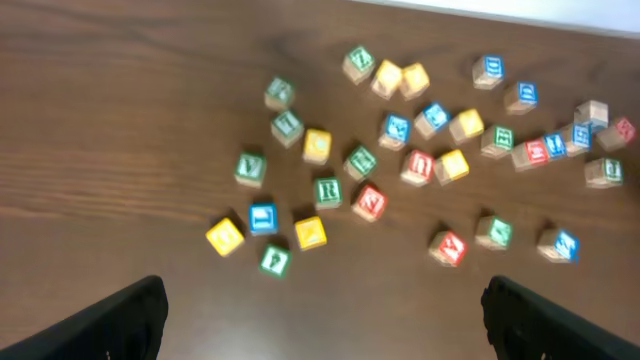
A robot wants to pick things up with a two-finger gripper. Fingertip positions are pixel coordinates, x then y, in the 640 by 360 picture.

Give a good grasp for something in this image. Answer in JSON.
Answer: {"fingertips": [[305, 195], [345, 195]]}

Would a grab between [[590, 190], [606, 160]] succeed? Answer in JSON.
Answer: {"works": true}

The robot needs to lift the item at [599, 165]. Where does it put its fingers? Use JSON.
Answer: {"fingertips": [[580, 165], [613, 184]]}

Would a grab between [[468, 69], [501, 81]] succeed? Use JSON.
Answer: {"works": true}

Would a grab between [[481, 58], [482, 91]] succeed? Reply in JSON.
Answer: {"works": true}

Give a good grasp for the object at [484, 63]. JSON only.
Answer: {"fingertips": [[470, 59], [499, 90]]}

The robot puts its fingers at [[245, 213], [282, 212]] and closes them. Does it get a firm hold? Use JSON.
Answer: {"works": true}

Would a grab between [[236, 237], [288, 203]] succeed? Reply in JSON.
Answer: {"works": false, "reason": "blocked"}

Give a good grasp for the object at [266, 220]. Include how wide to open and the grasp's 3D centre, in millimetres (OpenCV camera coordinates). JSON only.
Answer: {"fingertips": [[242, 221], [285, 220]], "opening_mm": 51, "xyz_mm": [-71, 49, 393]}

